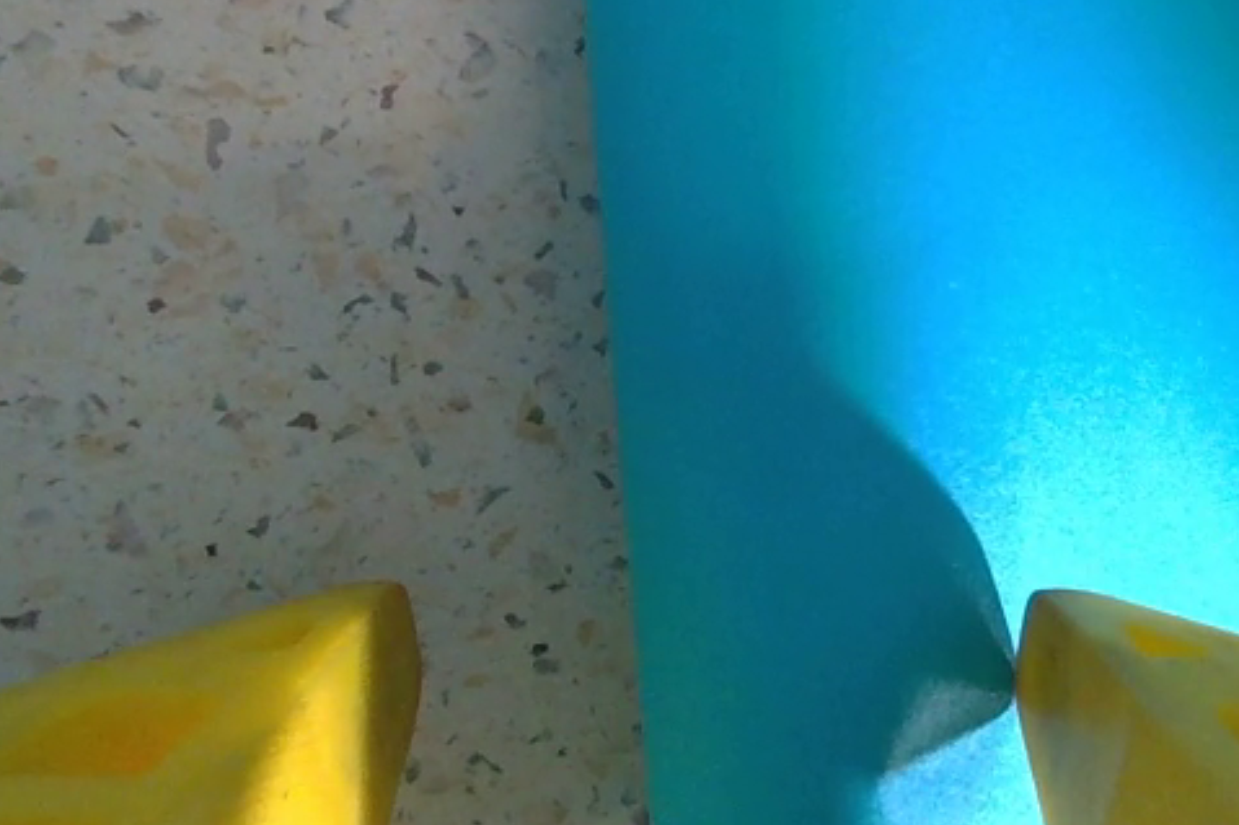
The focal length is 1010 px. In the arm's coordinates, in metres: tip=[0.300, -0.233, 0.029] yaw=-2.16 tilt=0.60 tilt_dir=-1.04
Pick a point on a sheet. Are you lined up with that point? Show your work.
Sheet: at (911, 120)
Going straight down, the gripper lands at: (714, 642)
Offset right in the picture ≈ 0.015 m
Offset up in the picture ≈ 0.047 m
Picture right, in the arm's axes = (cos(yaw), sin(yaw)) = (cos(-2.16), sin(-2.16)) = (-0.556, -0.831)
Picture up, in the arm's axes = (-sin(yaw), cos(yaw)) = (0.831, -0.556)
Move = offset right × picture right + offset up × picture up = 0.015 × (-0.556, -0.831) + 0.047 × (0.831, -0.556) = (0.031, -0.039) m
Goal = tip + move = (0.300, -0.233) + (0.031, -0.039) = (0.331, -0.272) m
Distance to move = √(0.031² + (-0.039)²) = 0.050 m
Lined up (within 0.02 m)? 0.050 ≥ 0.02, so no
